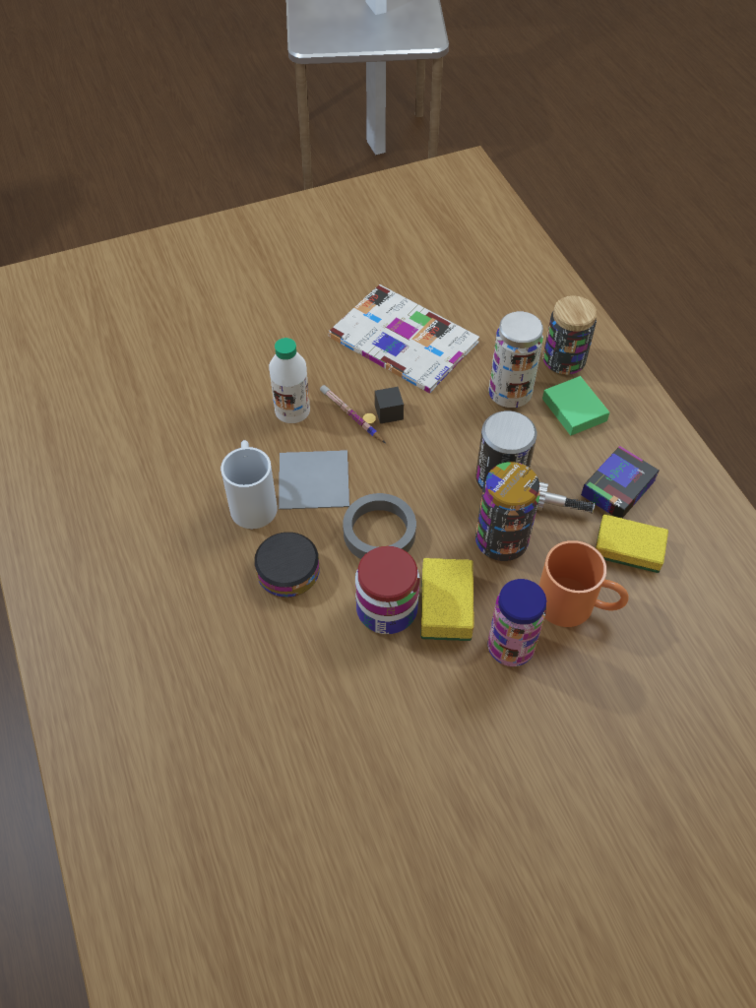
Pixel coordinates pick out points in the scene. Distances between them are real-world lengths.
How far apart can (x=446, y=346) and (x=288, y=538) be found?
437 millimetres

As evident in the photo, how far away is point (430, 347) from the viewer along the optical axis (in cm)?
152.5

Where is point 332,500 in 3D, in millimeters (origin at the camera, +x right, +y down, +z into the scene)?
(-65, -5, 1370)

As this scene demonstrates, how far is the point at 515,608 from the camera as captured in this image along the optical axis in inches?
44.54

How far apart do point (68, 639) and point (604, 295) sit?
1977 mm

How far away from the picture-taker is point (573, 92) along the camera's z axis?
10.863 ft

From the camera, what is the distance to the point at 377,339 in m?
1.54

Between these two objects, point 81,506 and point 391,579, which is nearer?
point 391,579

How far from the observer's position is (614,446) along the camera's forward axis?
1429 mm

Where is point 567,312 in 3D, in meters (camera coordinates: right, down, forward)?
(0.279, -0.282, 1.432)

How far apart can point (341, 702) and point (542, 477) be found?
445 millimetres

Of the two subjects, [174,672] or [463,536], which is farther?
[463,536]

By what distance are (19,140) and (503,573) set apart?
261.4 cm

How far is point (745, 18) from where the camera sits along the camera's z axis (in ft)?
11.74

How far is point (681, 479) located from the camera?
1.39 metres

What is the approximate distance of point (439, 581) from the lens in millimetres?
1255

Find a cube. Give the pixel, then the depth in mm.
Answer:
(389, 405), 1427 mm

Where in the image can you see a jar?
[570, 335]

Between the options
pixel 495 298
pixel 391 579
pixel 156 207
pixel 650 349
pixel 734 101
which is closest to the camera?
pixel 391 579
